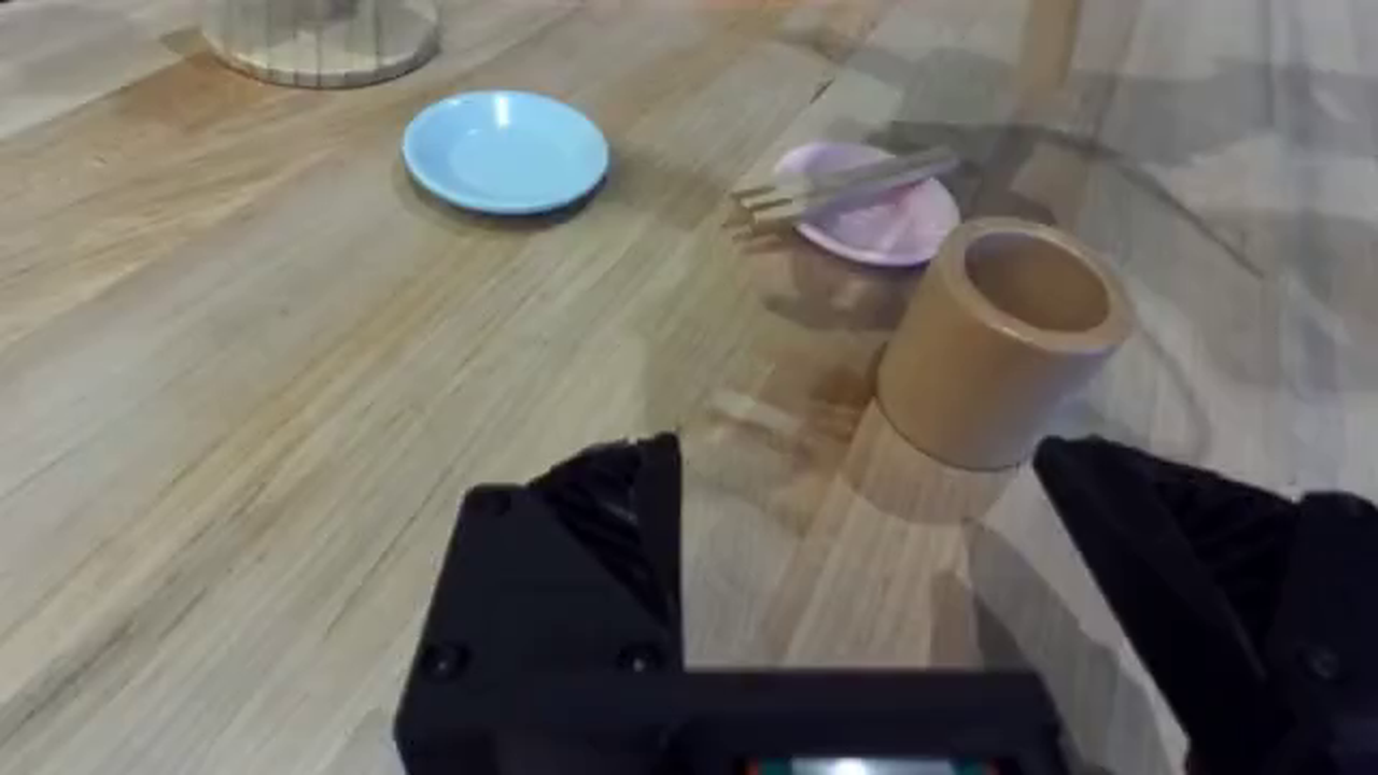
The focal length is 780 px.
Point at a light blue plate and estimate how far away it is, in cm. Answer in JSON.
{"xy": [504, 151], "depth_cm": 32.0}
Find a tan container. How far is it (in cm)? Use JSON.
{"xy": [959, 410], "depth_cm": 23.9}
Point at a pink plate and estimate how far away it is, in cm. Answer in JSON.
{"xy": [888, 233], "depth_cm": 32.1}
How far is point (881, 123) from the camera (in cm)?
38.8
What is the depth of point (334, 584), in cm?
19.9
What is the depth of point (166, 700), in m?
0.18
